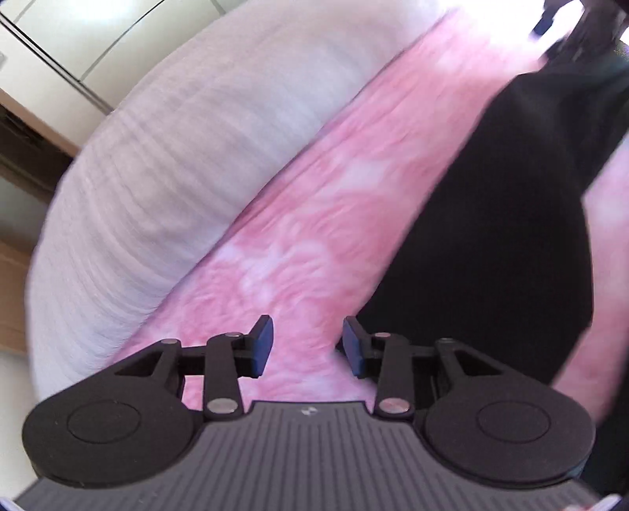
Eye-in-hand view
I'd like the distance from the camera to the surface at (507, 326).
about 213mm
what depth is the surface at (89, 285) at
about 323mm
distance camera the striped white duvet seen at (165, 165)
about 330mm
Work out how far the striped white duvet seen at (165, 165) is from the surface at (507, 326).
about 416mm
Could you estimate how far the pink rose bedspread seen at (315, 244) is from the camera?
about 338mm
